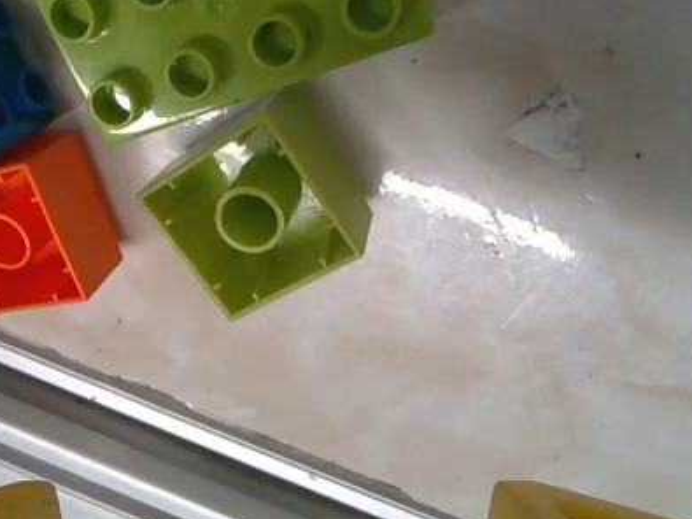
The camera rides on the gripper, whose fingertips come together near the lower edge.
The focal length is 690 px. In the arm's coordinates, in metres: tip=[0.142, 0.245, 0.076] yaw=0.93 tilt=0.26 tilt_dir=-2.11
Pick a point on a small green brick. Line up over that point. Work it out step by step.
Small green brick: pixel (256, 216)
Spot straight below the gripper: (352, 273)
Offset right in the picture ≈ -0.017 m
Offset up in the picture ≈ 0.020 m
Picture right, in the arm's axes = (cos(yaw), sin(yaw)) = (cos(0.93), sin(0.93)) = (0.598, 0.802)
Picture up, in the arm's axes = (-sin(yaw), cos(yaw)) = (-0.802, 0.598)
Move = offset right × picture right + offset up × picture up = -0.017 × (0.598, 0.802) + 0.020 × (-0.802, 0.598) = (-0.026, -0.002) m
New position = tip + move = (0.142, 0.245) + (-0.026, -0.002) = (0.116, 0.243) m
Length of the move = √((-0.026)² + (-0.002)²) = 0.026 m
Lined up already (within 0.02 m)? 0.026 ≥ 0.02, so no
